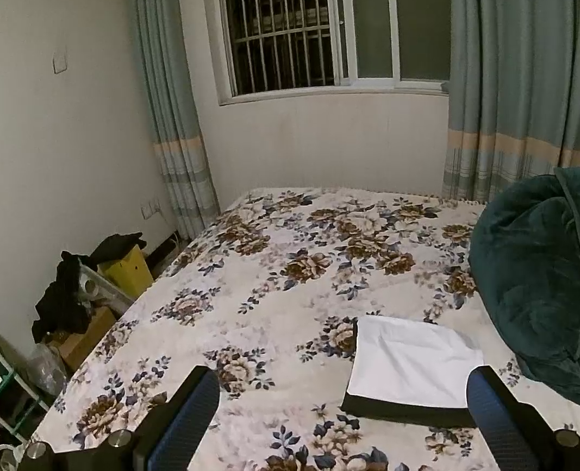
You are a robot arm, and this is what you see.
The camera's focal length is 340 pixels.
### distance the bed located at column 285, row 253 and the spot at column 335, row 390
Roughly is fine. Write numbers in words.
sixty-four centimetres

### Say the depth of the bed located at column 285, row 253. Roughly is fine. Write numbers in words.
one hundred twenty-nine centimetres

### Between the spot at column 412, row 252 and the spot at column 232, row 211, what's the distance? Roughly is fine. Write numbers in words.
ninety-four centimetres

### For this photo, is the spot at column 232, row 211 or the spot at column 548, row 243 closer to the camera?
the spot at column 548, row 243

### Tell me the distance from the viewpoint to the spot at column 412, row 252. Roughly is fine. Write numbers in words.
one hundred sixteen centimetres

### Tell me the distance from the viewpoint to the spot at column 75, row 334. Roughly is fine. Write numbers in words.
one hundred forty-four centimetres

### Give me the direct distance from the spot at column 75, row 334 to the spot at column 149, row 32. Roughly is fine. Write numbers in words.
one hundred seventy-seven centimetres

